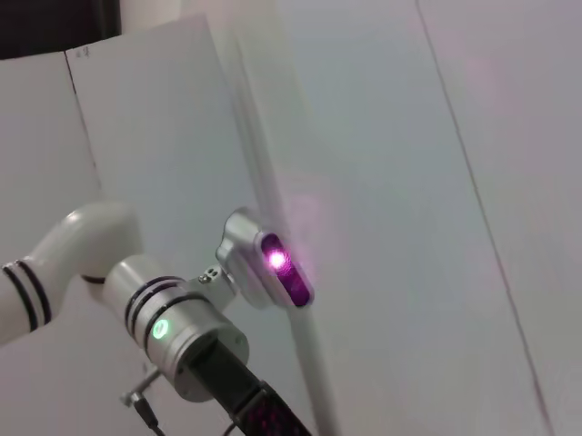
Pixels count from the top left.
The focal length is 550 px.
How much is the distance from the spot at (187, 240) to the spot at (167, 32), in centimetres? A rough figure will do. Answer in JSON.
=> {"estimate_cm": 52}
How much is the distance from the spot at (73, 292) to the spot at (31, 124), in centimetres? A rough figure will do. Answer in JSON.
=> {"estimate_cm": 41}
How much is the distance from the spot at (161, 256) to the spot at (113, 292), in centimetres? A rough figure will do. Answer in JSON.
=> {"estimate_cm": 85}
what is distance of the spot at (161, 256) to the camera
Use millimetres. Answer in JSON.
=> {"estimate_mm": 1279}
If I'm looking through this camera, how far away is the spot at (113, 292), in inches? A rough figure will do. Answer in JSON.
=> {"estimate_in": 17}
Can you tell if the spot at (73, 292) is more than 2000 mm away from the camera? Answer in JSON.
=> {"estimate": false}
